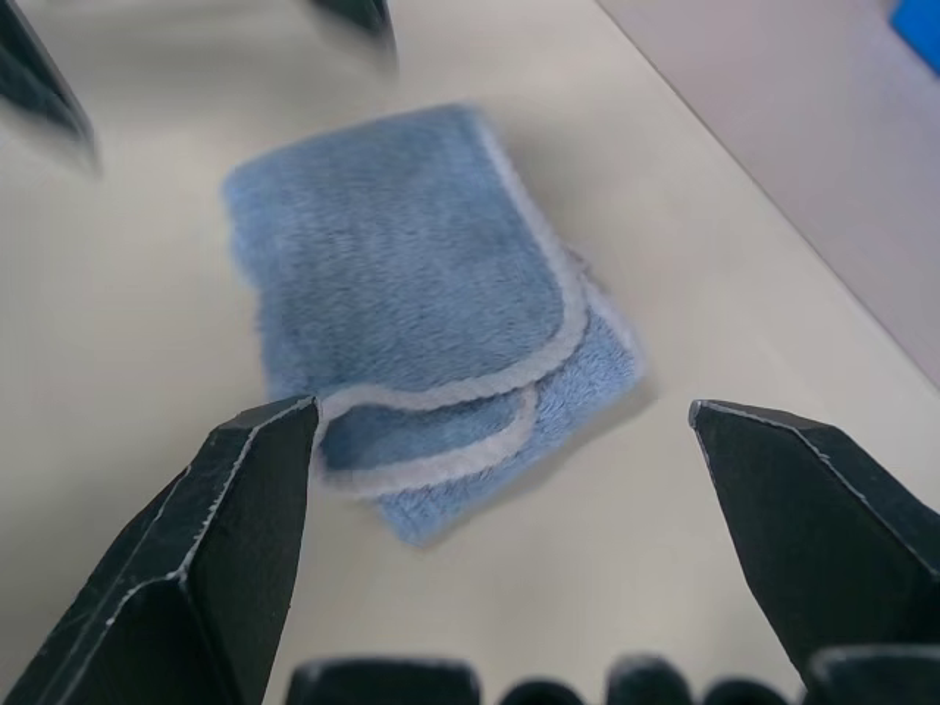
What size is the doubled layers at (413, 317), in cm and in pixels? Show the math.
Actual size ≈ 17.6 cm
Endpoints: (291, 145), (523, 472)
Apparent size = √((523 − 291)² + (472 − 145)²) = 401 px
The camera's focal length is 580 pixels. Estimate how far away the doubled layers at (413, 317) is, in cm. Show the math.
Depth = focal length × actual size ÷ apparent size = 580 × 17.6 ÷ 401 = 25.5 cm
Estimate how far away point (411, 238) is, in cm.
25.3
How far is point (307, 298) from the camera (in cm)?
23.5
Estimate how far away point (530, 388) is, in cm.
23.4
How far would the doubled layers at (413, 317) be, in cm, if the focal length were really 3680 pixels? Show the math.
Depth = focal length × actual size ÷ apparent size = 3680 × 17.6 ÷ 401 = 161.5 cm
